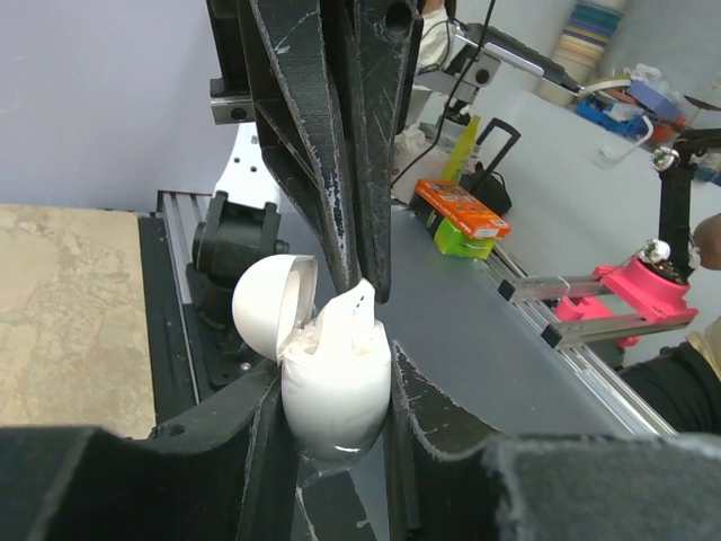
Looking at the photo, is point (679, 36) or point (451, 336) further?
point (679, 36)

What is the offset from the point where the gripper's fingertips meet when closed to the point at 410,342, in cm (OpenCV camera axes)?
(6.4, 6.4, 42.6)

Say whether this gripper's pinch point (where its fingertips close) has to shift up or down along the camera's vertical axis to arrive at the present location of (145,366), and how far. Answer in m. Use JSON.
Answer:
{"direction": "down", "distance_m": 0.066}

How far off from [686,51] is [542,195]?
949 millimetres

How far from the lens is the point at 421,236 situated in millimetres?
841

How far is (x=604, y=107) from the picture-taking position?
2333 millimetres

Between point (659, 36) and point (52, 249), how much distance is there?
2.85 metres

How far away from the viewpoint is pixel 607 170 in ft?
7.06

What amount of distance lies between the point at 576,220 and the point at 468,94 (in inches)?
69.59

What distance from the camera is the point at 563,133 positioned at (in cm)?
236.5

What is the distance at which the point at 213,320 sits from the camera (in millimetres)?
481

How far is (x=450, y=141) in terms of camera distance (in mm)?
985

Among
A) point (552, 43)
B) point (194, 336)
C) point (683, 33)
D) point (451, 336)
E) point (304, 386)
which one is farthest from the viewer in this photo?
point (552, 43)

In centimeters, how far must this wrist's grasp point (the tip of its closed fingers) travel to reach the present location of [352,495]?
28.4

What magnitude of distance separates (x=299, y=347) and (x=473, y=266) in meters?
0.73

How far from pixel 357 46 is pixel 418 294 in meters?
0.57

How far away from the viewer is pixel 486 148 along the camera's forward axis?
201.0cm

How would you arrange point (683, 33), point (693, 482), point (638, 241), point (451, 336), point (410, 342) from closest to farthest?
point (693, 482), point (410, 342), point (451, 336), point (638, 241), point (683, 33)

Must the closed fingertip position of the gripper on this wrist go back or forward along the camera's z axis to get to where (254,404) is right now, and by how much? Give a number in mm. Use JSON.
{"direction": "back", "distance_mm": 63}

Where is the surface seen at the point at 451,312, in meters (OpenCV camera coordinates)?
(0.125, 0.058, 0.660)

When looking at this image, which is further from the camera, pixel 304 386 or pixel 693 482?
pixel 304 386

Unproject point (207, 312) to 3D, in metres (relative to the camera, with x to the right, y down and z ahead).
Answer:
(-0.175, 0.042, 0.479)

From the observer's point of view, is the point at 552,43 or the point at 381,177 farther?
the point at 552,43

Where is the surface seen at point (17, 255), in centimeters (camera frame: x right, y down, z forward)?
(-39.5, -2.1, 48.9)

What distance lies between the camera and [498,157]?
1836 mm

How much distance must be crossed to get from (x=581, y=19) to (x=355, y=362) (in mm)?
2998

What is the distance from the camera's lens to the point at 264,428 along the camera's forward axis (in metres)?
0.08
